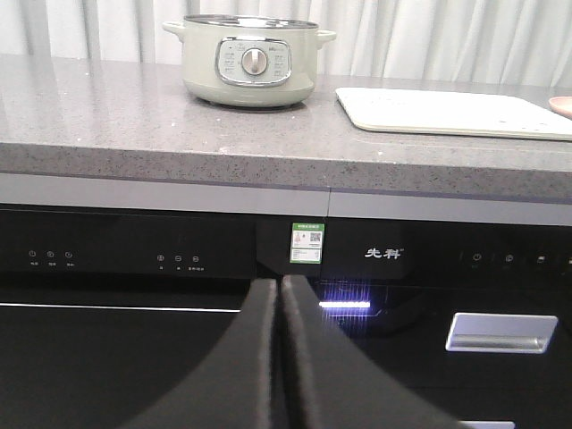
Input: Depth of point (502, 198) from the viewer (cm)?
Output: Depth: 59.3 centimetres.
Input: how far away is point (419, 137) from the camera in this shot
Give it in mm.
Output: Around 667 millimetres.
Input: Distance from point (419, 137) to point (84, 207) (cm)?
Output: They're about 48.6 centimetres apart.
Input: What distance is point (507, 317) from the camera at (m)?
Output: Its depth is about 0.686 metres.
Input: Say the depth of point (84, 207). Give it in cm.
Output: Its depth is about 59.0 centimetres.
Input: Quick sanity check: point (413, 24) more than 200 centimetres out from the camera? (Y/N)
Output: N
